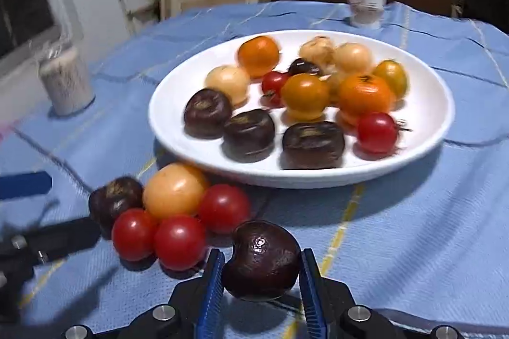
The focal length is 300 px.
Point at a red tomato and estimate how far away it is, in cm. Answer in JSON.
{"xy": [224, 207], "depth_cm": 15.9}
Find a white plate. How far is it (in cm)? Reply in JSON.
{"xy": [427, 106], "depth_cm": 21.1}
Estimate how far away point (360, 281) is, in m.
0.142
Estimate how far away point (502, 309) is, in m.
0.109
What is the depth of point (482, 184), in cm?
16.6
